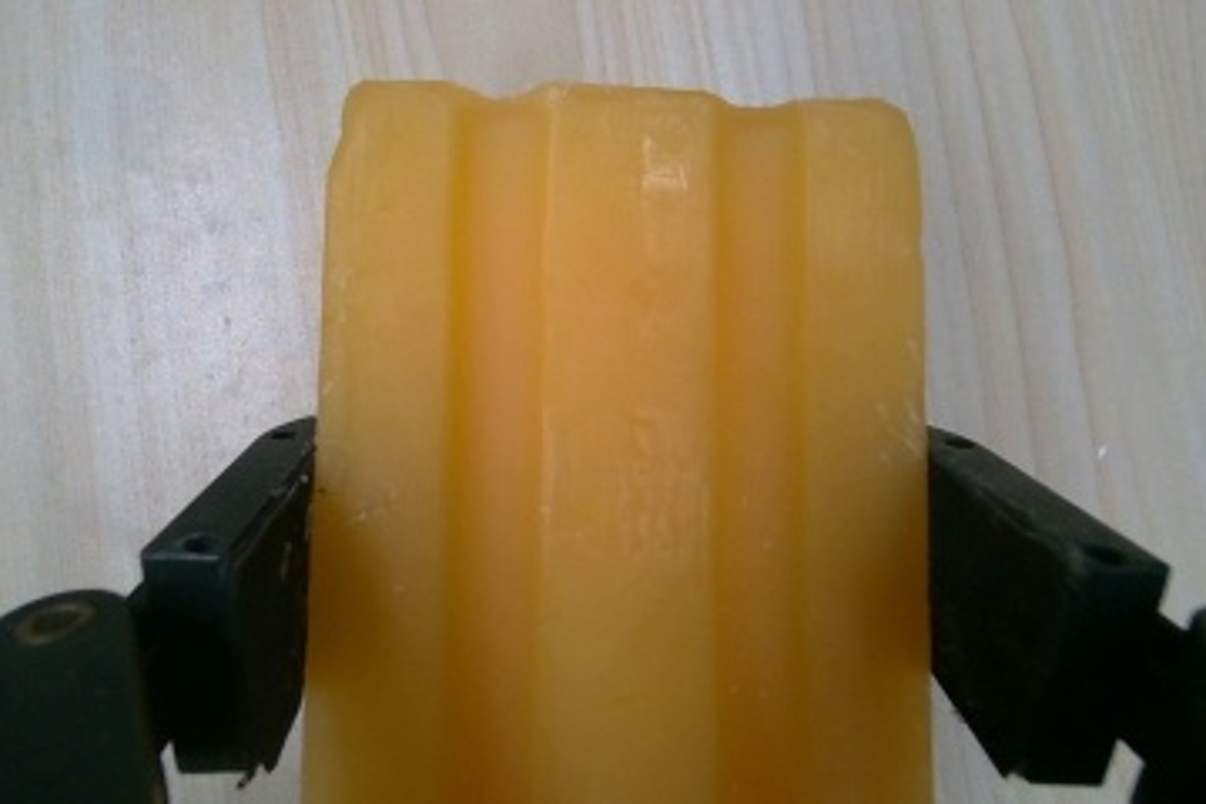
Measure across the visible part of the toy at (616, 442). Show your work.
Physical size ≈ 6.7 cm
Opposite edges: (316, 442), (922, 442)
Size in pixels = 922 - 316 = 606 px
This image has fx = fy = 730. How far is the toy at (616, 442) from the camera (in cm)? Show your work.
Distance = focal length · physical size / size in pixels = 730 · 6.7 / 606 = 8.1 cm
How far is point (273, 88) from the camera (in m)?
0.17
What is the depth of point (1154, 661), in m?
0.06
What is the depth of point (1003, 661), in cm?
7.1
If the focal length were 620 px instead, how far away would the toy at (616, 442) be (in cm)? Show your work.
Distance = focal length · physical size / size in pixels = 620 · 6.7 / 606 = 6.9 cm
